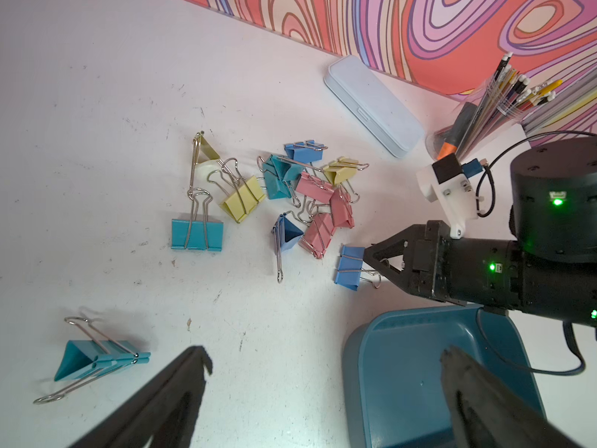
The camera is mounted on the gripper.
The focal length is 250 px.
What distance separates the spot at pixel (512,38) from the spot at pixel (323,400)? Give it in centimeters. Answer in a sentence. In the real scene, the spot at pixel (512,38) and the spot at pixel (323,400) are separated by 73.2 cm, point to point.
Quick one: the spot at pixel (158,289) nearer the lens than the spot at pixel (81,352)? Answer yes or no. no
What depth does the camera see the spot at pixel (512,38) at? Give it in centimeters. Answer in a sentence. The camera sees the spot at pixel (512,38) at a depth of 48.8 cm.
Work out how much farther the spot at pixel (577,105) lies from the camera than the spot at pixel (360,203) does. Give it in centimeters. Answer in a sentence. The distance from the camera to the spot at pixel (577,105) exceeds that to the spot at pixel (360,203) by 18.8 cm.
Of the spot at pixel (323,400) and the spot at pixel (447,238), which is a longer way from the camera? Answer in a sentence. Checking the spot at pixel (323,400) against the spot at pixel (447,238), the farther from the camera turns out to be the spot at pixel (323,400).
If you measured straight from the spot at pixel (577,105) to the spot at pixel (447,238) with a ruler, what would you get? Give it in centimeters. Answer in a sentence. The straight-line distance between the spot at pixel (577,105) and the spot at pixel (447,238) is 73.8 cm.
Say how far the spot at pixel (360,203) is from the spot at pixel (158,289). Give it in centimeters. Answer in a sentence. The spot at pixel (360,203) and the spot at pixel (158,289) sit about 28.3 cm from each other.
